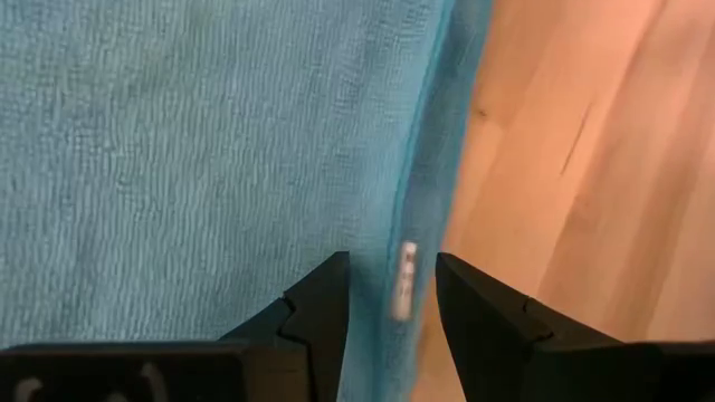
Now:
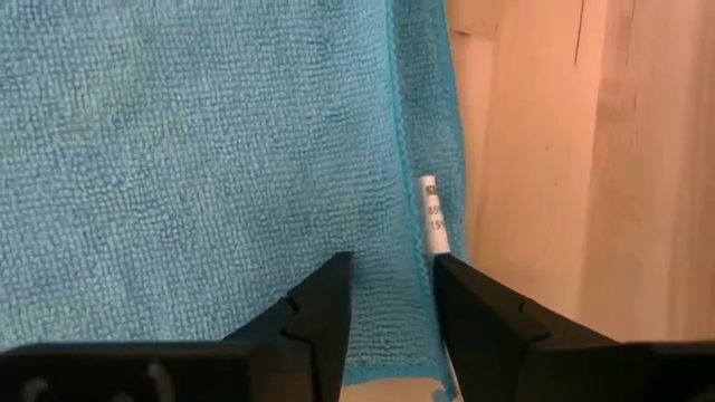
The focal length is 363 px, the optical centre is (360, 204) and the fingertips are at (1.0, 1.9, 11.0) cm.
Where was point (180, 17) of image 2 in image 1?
[233, 13]
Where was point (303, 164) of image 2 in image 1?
[299, 192]
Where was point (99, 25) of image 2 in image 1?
out of view
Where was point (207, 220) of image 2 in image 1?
[188, 214]
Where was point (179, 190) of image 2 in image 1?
[170, 176]
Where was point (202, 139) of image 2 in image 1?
[212, 135]
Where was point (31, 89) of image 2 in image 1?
[54, 25]
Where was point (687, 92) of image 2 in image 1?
[637, 224]
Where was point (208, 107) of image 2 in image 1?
[228, 107]
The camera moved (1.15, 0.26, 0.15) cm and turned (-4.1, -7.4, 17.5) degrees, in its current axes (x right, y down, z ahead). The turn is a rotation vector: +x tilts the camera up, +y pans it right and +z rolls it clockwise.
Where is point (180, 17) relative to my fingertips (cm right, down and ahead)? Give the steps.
In image 1: (233, 13)
Lens distortion: small
Corrected for the turn = (233, 13) rotated by (4.1, 7.4, -17.5) degrees = (225, 29)
Shift in x = 225 - 180 = 45 px
Pixels from centre = 225 - 360 = -135 px
Depth = (focal length × move right - pixels from centre × move ahead) / shift = (363 × 1.15 - (-135) × 0.15) / 45 = (417.45 - (-20.25)) / 45 = 437.7 / 45 = 9.7 cm
Right of the camera = (x - centre x) × depth / focal length = (180 - 360) × 9.7 / 363 = -4.8 cm
Down from the camera = (y - centre y) × depth / focal length = (17 - 204) × 9.7 / 363 = -5.0 cm
From the fingertips = (right, down, depth) - fingertips = (-4.8, -5.0, 9.7) - (1.0, 1.9, 11.0) = (-5.8, -6.9, -1.3) cm
Would the fingertips close on that exact spot? no
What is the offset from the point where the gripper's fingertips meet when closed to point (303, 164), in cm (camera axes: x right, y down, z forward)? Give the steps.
In image 1: (299, 192)
Lens distortion: small
Corrected for the turn = (299, 192) rotated by (4.1, 7.4, -17.5) degrees = (341, 178)
Shift in x = 341 - 303 = 38 px
Pixels from centre = 341 - 360 = -19 px
Depth = (focal length × move right - pixels from centre × move ahead) / shift = (363 × 1.15 - (-19) × 0.15) / 38 = (417.45 - (-2.85)) / 38 = 420.3 / 38 = 11.1 cm
Right of the camera = (x - centre x) × depth / focal length = (303 - 360) × 11.1 / 363 = -1.7 cm
Down from the camera = (y - centre y) × depth / focal length = (164 - 204) × 11.1 / 363 = -1.2 cm
From the fingertips = (right, down, depth) - fingertips = (-1.7, -1.2, 11.1) - (1.0, 1.9, 11.0) = (-2.7, -3.1, 0.1) cm
Would the fingertips close on that exact spot? no
